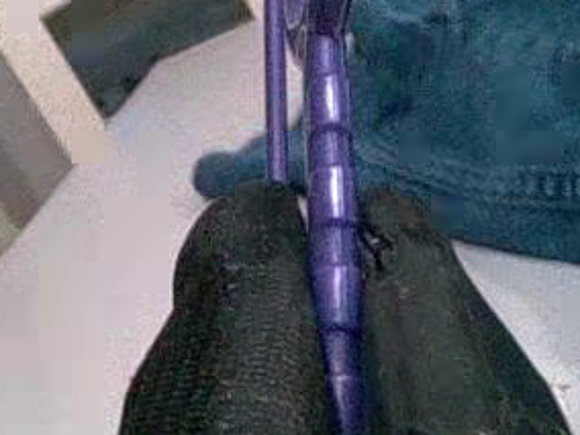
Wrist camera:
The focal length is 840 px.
Question: For the spot at 413,305 and the spot at 415,174, whose distance to the camera is larger?
Answer: the spot at 415,174

Question: Estimate how far from the lens the spot at 452,21 is.
Answer: 36.8 cm

Question: Could you estimate how far the spot at 1,35 is from the camera?
Answer: 99.5 cm

Question: which is nearer, the spot at 485,213 or the spot at 284,280
Answer: the spot at 284,280

Question: Quick check: how far is the spot at 485,213 from the spot at 1,35?
Answer: 84.2 cm

Question: Camera distance of the spot at 11,9?
Answer: 99.3 cm

Question: How far is the spot at 413,305 away from the spot at 284,280?
Answer: 1.1 cm

